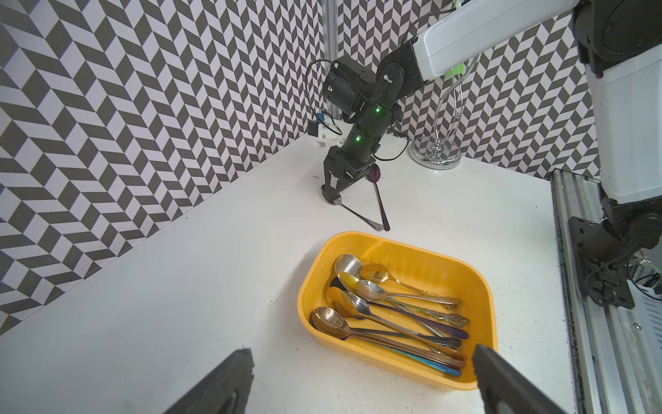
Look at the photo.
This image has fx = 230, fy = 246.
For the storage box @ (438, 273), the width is 16.2cm.
